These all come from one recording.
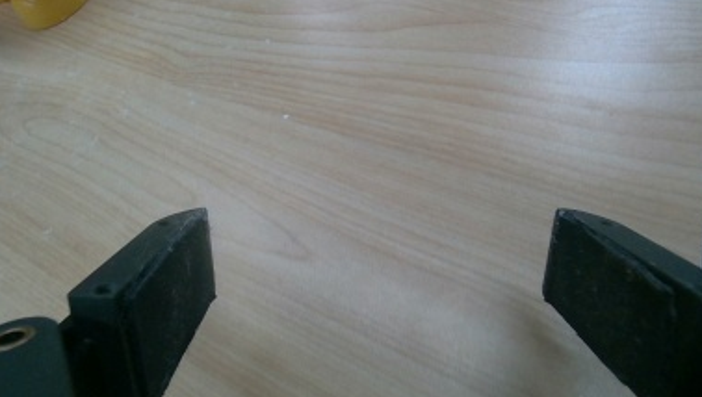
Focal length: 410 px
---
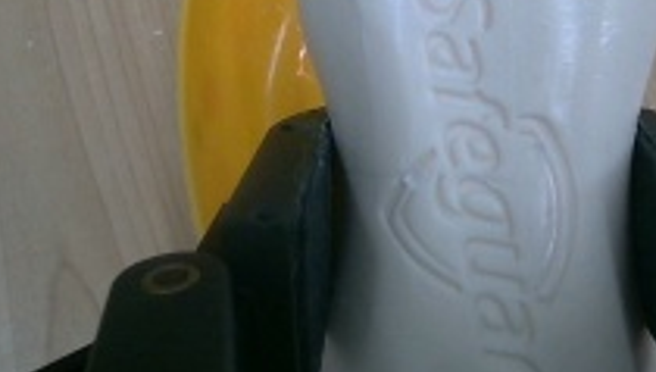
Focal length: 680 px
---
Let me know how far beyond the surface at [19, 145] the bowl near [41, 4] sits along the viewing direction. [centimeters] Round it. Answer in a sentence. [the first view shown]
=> My estimate is 5 centimetres.
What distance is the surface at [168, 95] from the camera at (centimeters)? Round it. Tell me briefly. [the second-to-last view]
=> 18 centimetres from the camera.
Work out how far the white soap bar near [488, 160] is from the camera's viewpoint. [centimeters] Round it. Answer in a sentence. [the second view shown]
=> I'd say 7 centimetres.
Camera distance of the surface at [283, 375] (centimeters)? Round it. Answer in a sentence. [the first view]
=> The camera is 10 centimetres from the surface at [283, 375].
